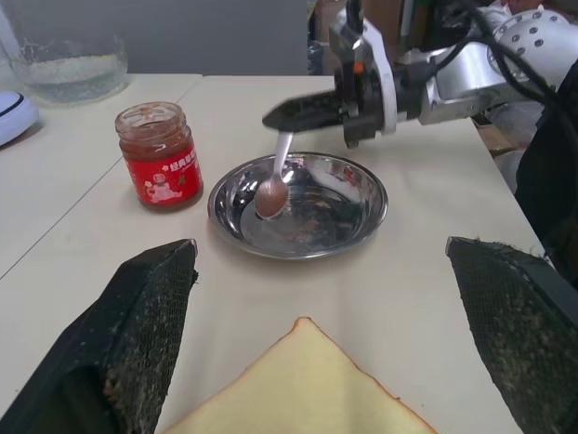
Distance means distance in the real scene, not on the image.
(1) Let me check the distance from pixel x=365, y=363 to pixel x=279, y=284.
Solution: 7.7 cm
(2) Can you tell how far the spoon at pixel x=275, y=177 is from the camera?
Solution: 32.1 cm
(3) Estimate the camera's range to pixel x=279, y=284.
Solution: 24.8 cm
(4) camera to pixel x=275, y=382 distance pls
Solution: 18.1 cm
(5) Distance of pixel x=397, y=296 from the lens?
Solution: 23.5 cm
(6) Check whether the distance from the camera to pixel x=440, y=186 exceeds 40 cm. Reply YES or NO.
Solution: NO
